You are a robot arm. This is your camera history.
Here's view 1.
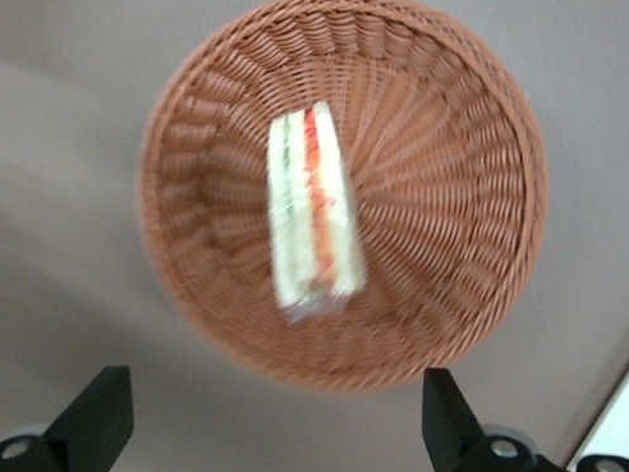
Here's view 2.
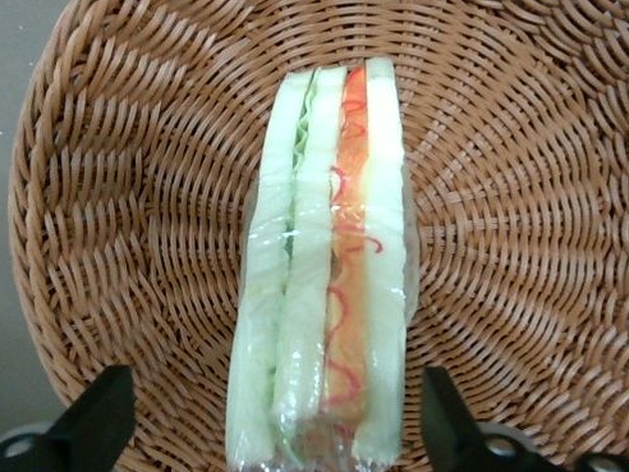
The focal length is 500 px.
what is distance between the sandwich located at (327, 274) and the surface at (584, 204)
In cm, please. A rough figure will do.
14 cm
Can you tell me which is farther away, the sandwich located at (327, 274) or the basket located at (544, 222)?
The basket
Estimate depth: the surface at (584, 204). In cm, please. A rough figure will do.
22 cm
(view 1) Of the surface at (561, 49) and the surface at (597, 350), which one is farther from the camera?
The surface at (597, 350)
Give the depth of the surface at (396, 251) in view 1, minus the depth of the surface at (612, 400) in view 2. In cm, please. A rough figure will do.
19 cm
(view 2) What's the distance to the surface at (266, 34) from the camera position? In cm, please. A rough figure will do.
22 cm
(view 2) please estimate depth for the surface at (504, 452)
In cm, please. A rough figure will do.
10 cm
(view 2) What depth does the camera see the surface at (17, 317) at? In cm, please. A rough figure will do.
27 cm
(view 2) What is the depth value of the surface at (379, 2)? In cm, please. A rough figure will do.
21 cm
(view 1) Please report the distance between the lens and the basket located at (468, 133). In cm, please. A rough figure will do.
37 cm
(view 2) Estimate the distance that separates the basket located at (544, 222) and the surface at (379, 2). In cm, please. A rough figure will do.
12 cm
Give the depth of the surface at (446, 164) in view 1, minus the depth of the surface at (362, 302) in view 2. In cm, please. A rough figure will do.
24 cm
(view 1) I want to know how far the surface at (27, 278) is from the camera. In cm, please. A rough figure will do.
45 cm
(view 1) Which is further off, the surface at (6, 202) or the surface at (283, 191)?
The surface at (6, 202)
